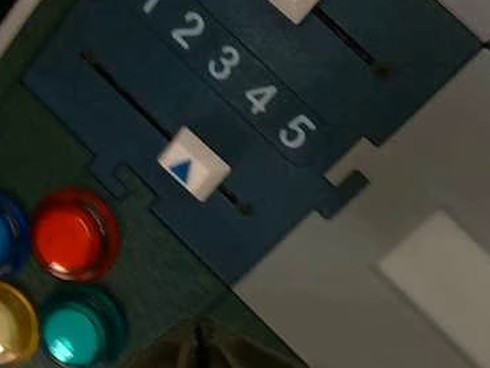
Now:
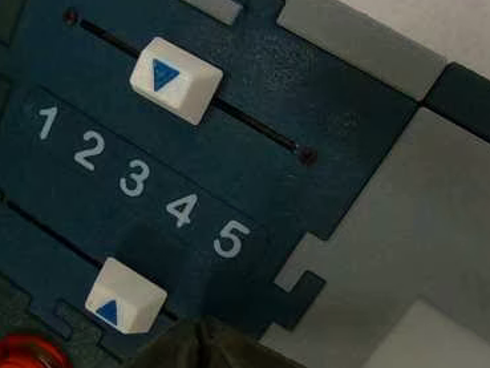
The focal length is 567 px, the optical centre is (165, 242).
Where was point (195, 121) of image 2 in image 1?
[297, 21]
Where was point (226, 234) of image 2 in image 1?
[293, 126]
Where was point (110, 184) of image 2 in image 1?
[200, 63]
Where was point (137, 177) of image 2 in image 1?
[226, 62]
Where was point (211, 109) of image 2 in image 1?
[310, 15]
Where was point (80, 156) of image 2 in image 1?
[178, 33]
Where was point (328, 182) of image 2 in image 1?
[393, 97]
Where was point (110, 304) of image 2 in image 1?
[185, 164]
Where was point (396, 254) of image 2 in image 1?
[433, 167]
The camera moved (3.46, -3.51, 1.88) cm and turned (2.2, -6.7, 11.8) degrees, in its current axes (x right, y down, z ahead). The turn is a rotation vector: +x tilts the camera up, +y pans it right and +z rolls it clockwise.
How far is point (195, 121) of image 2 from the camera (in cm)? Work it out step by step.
Same point in image 1: (297, 21)
Lens distortion: small
Corrected for the turn = (297, 21) rotated by (-2.2, 6.7, -11.8) degrees = (319, 10)
Parallax in x = 319 - 195 = 124 px
Pixels from centre = 319 - 165 = 154 px
Depth = (focal length · move right - pixels from centre · move ahead) / parallax = (567 · 3.46 - 154 · 1.88) / 124 = (1961.82 - 289.52) / 124 = 1672.3 / 124 = 13.5 cm
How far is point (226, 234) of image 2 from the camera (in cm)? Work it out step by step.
Same point in image 1: (293, 126)
Lens distortion: small
Corrected for the turn = (293, 126) rotated by (-2.2, 6.7, -11.8) degrees = (338, 114)
Parallax in y = 114 - 234 = -120 px
Pixels from centre = 114 - 242 = -128 px
Depth = (focal length · move down - pixels from centre · move ahead) / parallax = (567 · (-3.51) - (-128) · 1.88) / (-120) = (-1990.17 - (-240.64)) / (-120) = -1749.53 / (-120) = 14.6 cm
